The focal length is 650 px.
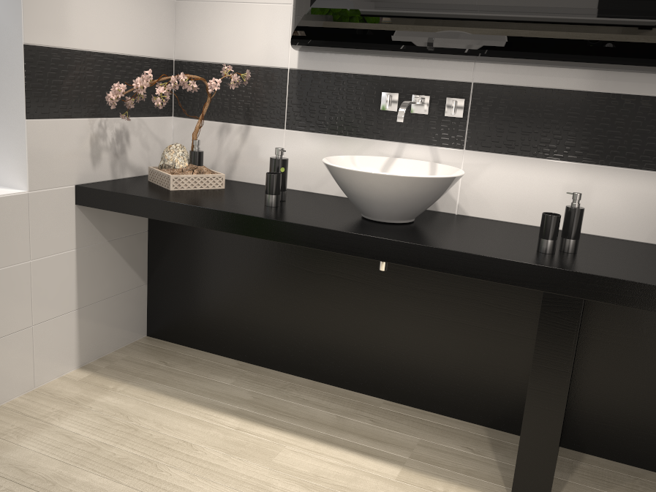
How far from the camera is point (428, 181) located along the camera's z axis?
231 centimetres

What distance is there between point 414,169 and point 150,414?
1.48m

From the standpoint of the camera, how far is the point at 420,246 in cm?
219

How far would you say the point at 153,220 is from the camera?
3239 millimetres

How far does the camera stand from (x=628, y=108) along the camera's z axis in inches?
95.9

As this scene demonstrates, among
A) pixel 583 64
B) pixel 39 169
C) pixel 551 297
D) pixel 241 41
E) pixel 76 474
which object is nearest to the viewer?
pixel 551 297

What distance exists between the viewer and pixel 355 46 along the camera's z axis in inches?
106

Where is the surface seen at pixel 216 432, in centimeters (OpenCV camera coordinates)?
(-43, 73, 254)

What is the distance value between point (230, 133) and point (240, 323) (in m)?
0.93

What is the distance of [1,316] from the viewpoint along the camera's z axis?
255 cm

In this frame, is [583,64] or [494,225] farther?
[494,225]

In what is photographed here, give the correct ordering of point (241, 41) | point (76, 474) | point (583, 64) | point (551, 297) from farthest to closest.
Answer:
point (241, 41) > point (583, 64) > point (76, 474) > point (551, 297)

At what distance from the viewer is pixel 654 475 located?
2.46 meters

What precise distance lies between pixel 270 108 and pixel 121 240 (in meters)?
0.94

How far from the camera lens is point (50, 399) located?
8.86 ft

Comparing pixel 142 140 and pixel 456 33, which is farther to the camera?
pixel 142 140

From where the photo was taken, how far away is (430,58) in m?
2.67

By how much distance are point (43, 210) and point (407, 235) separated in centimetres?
148

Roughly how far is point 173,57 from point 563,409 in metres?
2.40

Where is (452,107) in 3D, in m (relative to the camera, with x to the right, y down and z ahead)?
(0.51, -0.57, 2.66)

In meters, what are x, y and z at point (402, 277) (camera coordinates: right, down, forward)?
(0.32, 0.13, 2.75)

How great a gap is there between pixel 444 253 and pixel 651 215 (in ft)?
3.04

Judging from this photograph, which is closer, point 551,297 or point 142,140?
point 551,297
